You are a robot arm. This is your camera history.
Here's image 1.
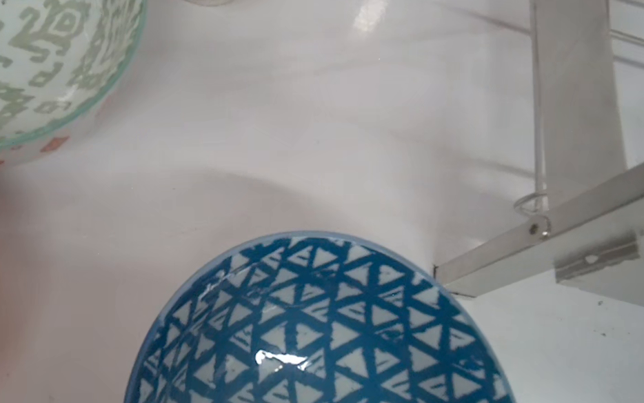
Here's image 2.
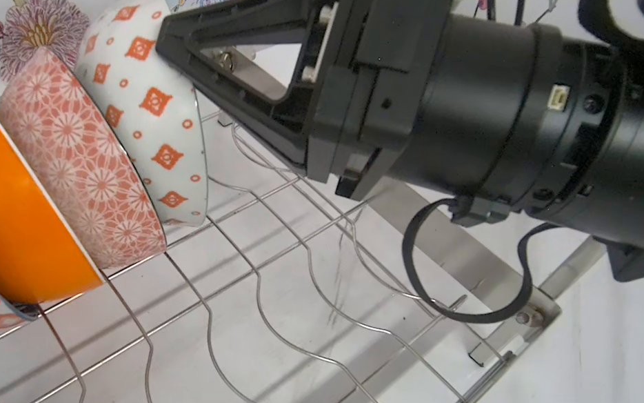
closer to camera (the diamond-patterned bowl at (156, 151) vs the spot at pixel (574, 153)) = the spot at pixel (574, 153)
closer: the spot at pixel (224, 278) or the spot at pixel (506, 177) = the spot at pixel (506, 177)
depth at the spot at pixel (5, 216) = 16.2 cm
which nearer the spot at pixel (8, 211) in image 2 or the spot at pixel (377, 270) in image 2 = the spot at pixel (8, 211) in image 2
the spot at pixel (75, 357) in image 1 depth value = 15.6 cm
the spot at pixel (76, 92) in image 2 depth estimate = 18.6 cm
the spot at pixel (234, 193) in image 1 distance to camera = 20.6 cm
